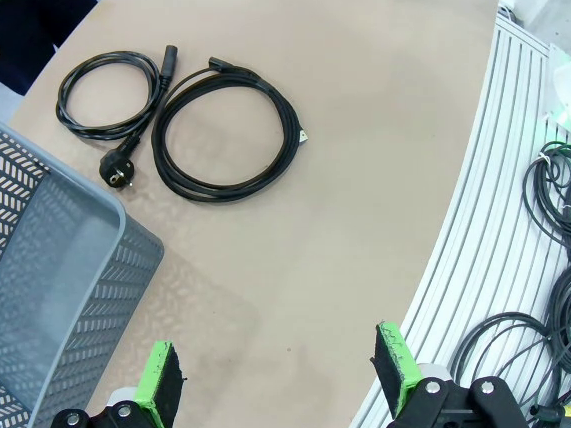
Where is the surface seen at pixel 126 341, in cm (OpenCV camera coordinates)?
(-17.4, 13.6, 34.9)

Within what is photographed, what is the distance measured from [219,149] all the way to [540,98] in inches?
26.87

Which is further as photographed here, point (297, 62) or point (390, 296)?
point (297, 62)

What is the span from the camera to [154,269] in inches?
14.26

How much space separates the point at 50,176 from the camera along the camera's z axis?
389mm

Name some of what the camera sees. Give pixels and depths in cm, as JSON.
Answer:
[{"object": "smaller coil", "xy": [108, 94], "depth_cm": 42.1}, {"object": "larger coil", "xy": [228, 133], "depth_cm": 40.8}]

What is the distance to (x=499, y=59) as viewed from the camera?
0.634 m

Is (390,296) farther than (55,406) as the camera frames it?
Yes

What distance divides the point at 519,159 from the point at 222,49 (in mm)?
552

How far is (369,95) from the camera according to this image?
1.390 ft

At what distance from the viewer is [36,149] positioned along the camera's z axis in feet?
0.875

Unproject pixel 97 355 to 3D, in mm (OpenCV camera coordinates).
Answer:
(-189, 139, 307)

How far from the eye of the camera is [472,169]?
57.0 cm

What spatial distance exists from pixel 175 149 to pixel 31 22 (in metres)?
0.632

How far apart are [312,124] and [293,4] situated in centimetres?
20.4

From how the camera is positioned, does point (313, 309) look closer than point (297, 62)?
Yes

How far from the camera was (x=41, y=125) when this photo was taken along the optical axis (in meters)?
0.411

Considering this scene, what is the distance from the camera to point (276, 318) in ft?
1.180
